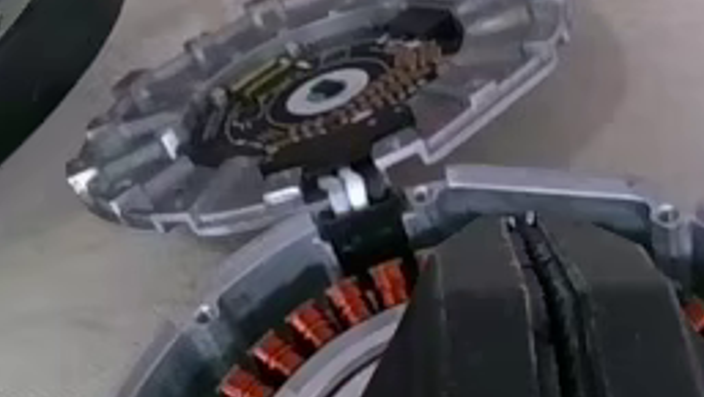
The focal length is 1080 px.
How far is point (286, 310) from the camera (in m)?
0.140
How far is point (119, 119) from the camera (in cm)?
17.1
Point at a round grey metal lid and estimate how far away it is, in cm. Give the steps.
Location: (379, 64)
Opposite edges: (68, 178), (569, 18)
Span in the image = √((569 - 68)² + (178 - 18)²) = 526 px
True span ≈ 7.9 cm
Distance from the camera = focal length · true span / span in the image = 1080 · 7.9 / 526 = 16.2 cm
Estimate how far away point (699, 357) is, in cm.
7.1
